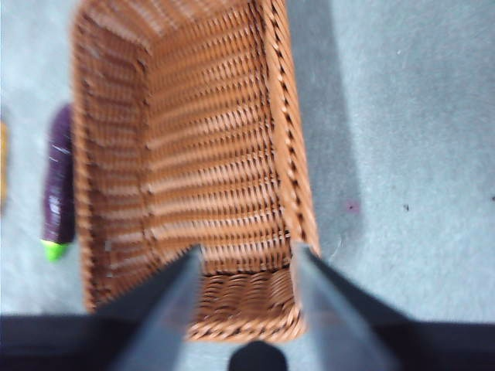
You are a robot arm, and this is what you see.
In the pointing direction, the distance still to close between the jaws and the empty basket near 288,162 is 0.084 m.
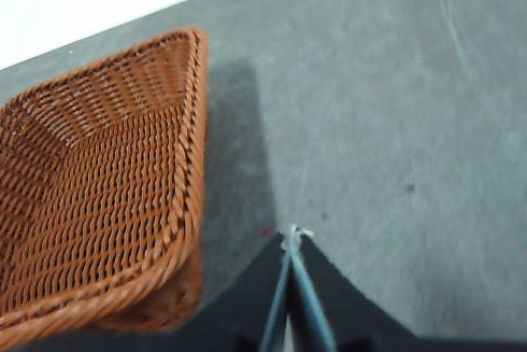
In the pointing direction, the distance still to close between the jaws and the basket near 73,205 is 0.200 m.
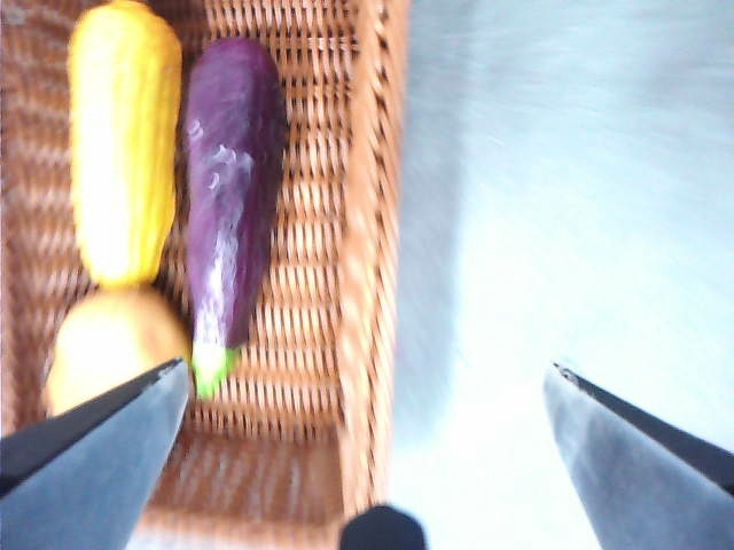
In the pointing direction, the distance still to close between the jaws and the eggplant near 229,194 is 0.100 m.
